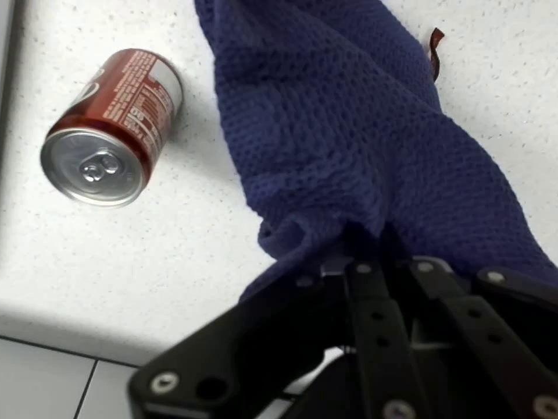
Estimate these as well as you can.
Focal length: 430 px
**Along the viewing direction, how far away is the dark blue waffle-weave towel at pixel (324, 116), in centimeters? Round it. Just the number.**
14

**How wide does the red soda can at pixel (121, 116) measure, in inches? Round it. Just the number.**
2

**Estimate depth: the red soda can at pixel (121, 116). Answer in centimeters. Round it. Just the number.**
23

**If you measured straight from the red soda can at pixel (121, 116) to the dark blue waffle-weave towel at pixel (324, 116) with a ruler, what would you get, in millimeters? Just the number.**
134

